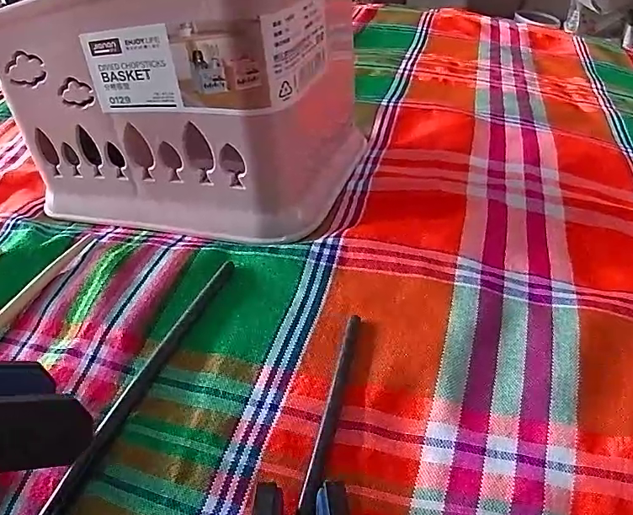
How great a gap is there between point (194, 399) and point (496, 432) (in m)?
0.088

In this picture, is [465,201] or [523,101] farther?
[523,101]

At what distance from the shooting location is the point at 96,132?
0.198 m

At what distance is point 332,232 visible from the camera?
0.654ft

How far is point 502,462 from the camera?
0.122m

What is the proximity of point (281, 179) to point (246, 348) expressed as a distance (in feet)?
0.215

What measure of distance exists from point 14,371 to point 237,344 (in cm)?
7.0

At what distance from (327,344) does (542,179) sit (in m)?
0.136

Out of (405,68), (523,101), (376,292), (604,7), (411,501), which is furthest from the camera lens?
(604,7)

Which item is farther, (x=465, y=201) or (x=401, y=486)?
(x=465, y=201)

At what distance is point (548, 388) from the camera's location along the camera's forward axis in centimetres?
13.7

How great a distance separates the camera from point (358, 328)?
162 mm

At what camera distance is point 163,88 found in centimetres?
17.3

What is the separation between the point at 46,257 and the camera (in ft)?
0.676

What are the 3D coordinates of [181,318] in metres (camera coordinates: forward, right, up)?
(0.169, -0.045, -0.019)

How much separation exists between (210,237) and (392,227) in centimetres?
7.2

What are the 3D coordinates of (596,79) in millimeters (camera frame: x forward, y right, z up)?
(337, 209, 145)

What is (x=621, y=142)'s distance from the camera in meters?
0.258

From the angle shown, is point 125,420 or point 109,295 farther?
point 109,295

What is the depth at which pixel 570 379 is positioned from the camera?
0.139 m

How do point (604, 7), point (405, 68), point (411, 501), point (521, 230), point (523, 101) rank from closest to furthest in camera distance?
point (411, 501)
point (521, 230)
point (523, 101)
point (405, 68)
point (604, 7)

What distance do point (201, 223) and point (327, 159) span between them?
5.8 centimetres

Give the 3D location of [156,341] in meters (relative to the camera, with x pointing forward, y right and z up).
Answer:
(0.165, -0.053, -0.027)
